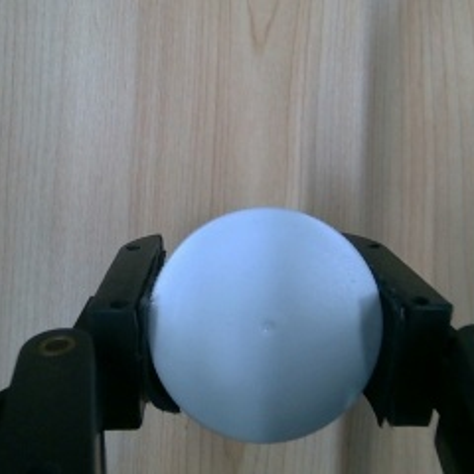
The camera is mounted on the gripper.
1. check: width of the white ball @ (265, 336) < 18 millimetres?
No.
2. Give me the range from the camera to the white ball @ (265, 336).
7.6 centimetres.
